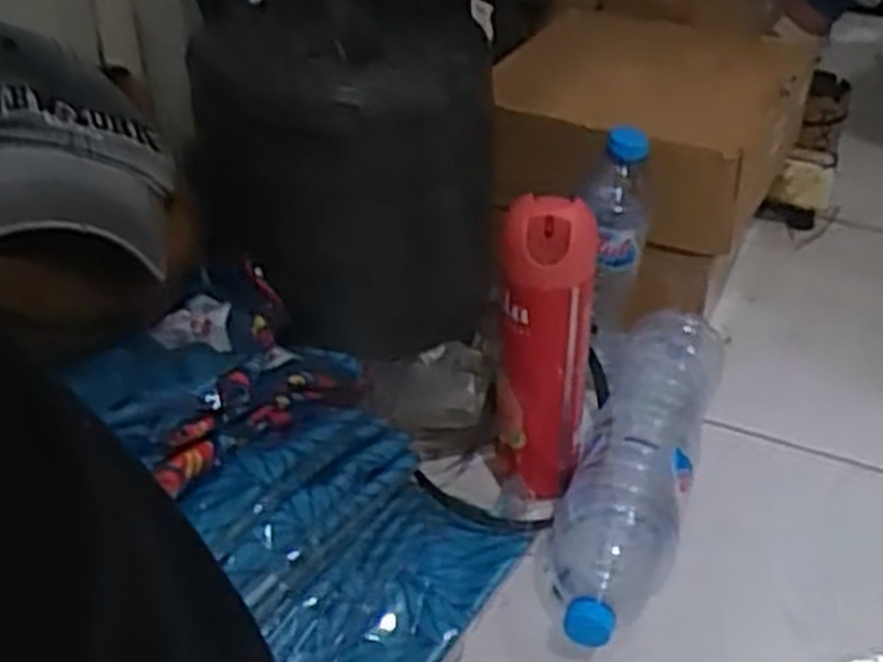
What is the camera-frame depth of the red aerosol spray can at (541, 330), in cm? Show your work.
Edges: (553, 196), (526, 496)
Real size across the view ≈ 21.4 cm
Apparent size = √((553 − 526)² + (496 − 196)²) = 301 px
Focal length ≈ 1040 px
Depth = focal length × real size / apparent size = 1040 × 21.4 / 301 = 73.9 cm
